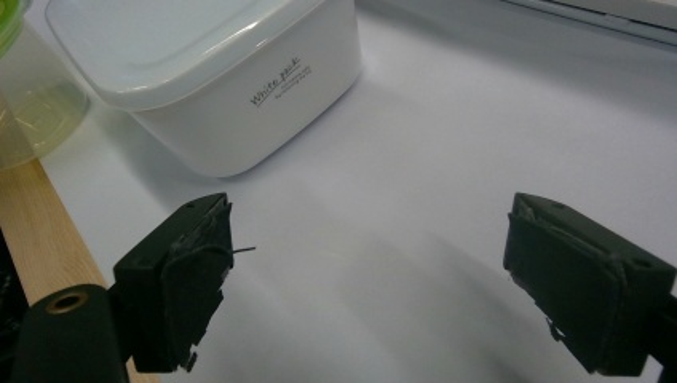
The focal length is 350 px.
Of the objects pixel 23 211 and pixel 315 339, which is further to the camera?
pixel 23 211

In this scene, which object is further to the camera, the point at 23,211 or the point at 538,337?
the point at 23,211

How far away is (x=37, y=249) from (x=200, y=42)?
0.501ft

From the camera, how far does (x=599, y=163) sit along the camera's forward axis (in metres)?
0.13

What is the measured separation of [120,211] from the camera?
6.86 inches

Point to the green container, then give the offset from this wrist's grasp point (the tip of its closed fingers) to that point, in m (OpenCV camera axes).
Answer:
(31, 102), offset (-0.224, -0.068, 0.130)

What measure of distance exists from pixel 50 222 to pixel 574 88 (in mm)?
271

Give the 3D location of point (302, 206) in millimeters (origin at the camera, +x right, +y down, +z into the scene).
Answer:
(-15, 7, 153)

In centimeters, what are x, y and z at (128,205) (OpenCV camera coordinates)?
(-10.6, 0.7, 17.5)

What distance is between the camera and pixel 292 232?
148mm

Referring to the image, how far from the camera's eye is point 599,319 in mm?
64

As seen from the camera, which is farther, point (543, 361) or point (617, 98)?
point (617, 98)

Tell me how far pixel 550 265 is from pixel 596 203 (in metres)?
0.07

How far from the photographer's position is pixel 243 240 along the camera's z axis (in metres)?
0.15

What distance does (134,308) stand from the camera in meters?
0.06

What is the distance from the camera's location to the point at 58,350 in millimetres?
48

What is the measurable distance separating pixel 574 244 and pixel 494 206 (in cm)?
6.8

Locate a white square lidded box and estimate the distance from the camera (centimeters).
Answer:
[208,72], 11.1 centimeters

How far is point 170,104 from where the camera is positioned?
0.11m
